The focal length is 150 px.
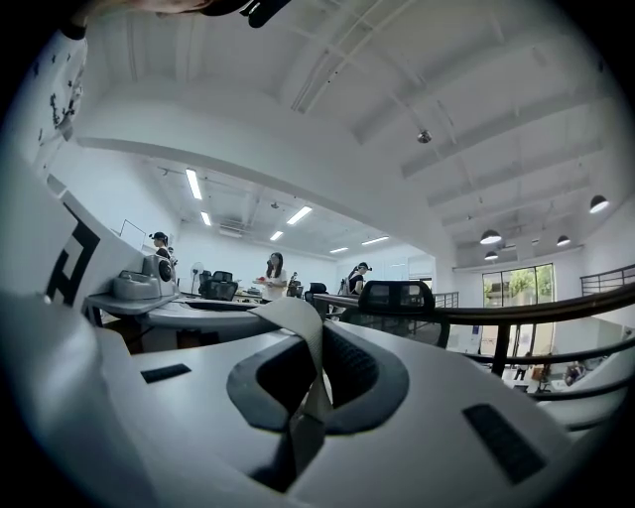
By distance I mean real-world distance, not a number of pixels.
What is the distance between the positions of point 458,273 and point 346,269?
179.57 inches

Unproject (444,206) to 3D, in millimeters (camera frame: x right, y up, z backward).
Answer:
(3559, 1163, -3502)

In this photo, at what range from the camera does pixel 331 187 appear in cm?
194.5

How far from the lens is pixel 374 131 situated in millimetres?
2171

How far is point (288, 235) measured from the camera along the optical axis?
588.0cm

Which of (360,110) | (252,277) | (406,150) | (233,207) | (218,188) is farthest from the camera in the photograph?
(252,277)

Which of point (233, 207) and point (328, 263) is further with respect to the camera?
point (328, 263)

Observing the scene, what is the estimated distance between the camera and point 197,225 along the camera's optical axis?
4.792 metres

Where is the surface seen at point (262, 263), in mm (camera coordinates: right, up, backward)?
(-2434, -669, -5907)

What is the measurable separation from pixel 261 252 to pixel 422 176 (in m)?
6.069

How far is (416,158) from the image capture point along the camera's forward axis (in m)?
2.639

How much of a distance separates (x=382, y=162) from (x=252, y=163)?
2599 millimetres

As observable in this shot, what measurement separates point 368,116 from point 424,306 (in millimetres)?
2865

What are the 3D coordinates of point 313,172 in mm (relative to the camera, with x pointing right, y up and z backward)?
(-107, 968, -1803)

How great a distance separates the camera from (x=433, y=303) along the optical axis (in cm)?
57.6

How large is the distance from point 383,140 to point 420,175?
1.352 m

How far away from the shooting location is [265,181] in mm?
1541

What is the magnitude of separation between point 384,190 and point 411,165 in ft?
3.697

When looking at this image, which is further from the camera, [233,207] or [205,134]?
[233,207]

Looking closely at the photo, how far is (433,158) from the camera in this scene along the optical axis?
249.7 cm

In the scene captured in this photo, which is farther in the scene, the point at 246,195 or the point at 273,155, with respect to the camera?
the point at 246,195

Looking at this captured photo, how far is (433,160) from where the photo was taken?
2.518 m

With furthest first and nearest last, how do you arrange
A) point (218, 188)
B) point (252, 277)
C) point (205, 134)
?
point (252, 277)
point (218, 188)
point (205, 134)
